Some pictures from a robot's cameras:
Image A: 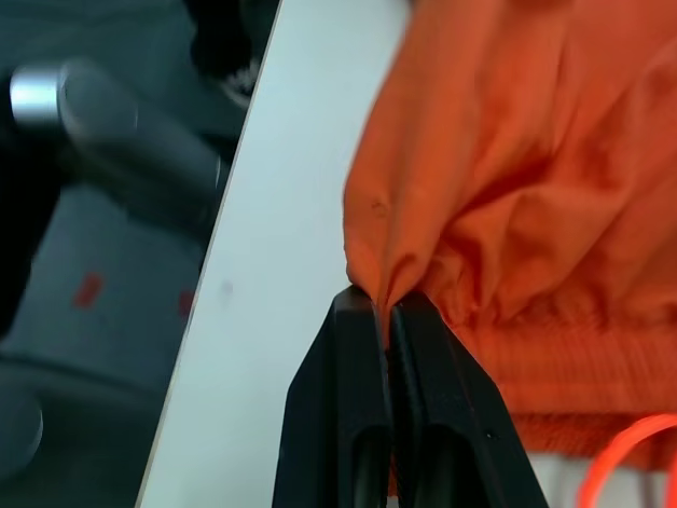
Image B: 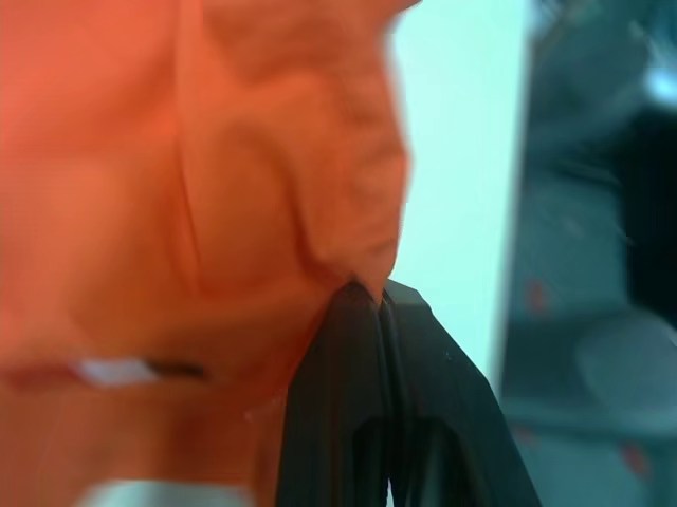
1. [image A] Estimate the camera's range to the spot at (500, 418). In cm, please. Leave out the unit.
6.3
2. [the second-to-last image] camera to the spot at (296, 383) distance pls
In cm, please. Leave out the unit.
6.8
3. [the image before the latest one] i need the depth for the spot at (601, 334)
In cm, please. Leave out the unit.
10.8
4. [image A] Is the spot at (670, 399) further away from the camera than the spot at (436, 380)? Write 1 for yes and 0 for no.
1
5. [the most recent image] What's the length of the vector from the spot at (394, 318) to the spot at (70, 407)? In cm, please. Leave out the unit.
9.1
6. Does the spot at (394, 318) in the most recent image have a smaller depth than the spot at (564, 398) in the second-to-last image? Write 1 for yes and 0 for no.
1
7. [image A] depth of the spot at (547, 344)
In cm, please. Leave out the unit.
10.7
